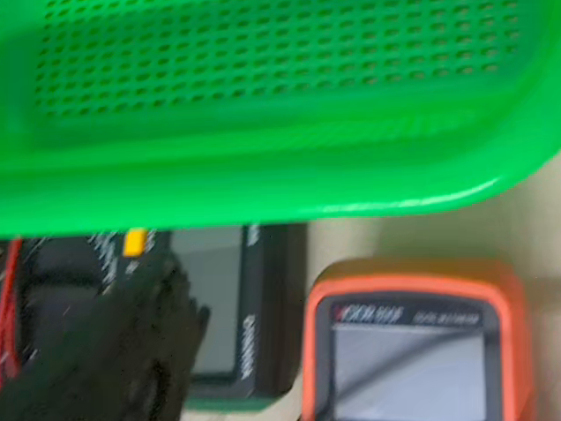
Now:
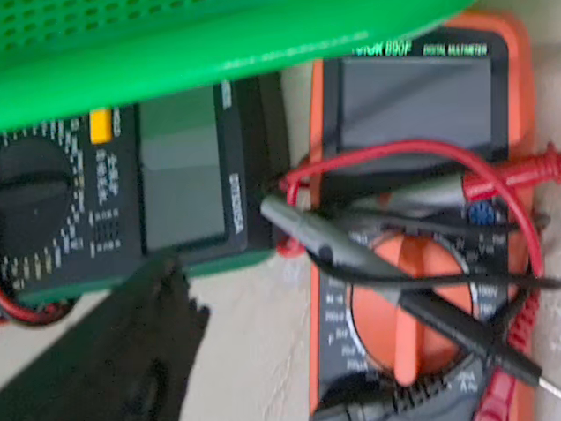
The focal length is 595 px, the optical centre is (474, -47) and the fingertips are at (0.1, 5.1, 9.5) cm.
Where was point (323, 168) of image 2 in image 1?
out of view
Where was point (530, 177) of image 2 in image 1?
out of view
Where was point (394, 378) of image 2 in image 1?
out of view
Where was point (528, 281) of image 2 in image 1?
out of view
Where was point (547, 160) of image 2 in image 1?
out of view
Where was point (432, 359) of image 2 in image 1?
out of view
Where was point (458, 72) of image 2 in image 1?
[450, 342]
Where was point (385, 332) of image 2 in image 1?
out of view
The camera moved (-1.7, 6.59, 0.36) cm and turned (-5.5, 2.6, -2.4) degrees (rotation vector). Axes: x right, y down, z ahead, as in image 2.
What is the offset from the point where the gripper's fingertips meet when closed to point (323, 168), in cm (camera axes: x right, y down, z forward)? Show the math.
Match in image 1: out of view, so can't triangulate
Depth ≈ 20.3 cm
Right of the camera ≈ -5.2 cm
Down from the camera ≈ 6.8 cm
Offset = (right, down, depth) - fingertips = (-5.2, 6.8, 20.3) - (0.1, 5.1, 9.5) = (-5.3, 1.7, 10.8) cm
Would the fingertips close on that exact spot? no
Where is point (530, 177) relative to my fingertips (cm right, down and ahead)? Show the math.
Match in image 1: out of view, so can't triangulate
Depth ≈ 19.8 cm
Right of the camera ≈ 1.9 cm
Down from the camera ≈ 7.0 cm
Offset = (right, down, depth) - fingertips = (1.9, 7.0, 19.8) - (0.1, 5.1, 9.5) = (1.8, 1.9, 10.3) cm
Would the fingertips close on that exact spot? no
